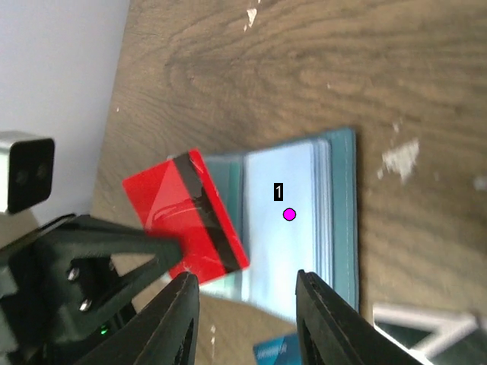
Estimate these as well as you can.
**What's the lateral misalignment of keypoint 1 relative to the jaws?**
About 0.024 meters to the right.

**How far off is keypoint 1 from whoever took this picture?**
That's 0.165 meters.

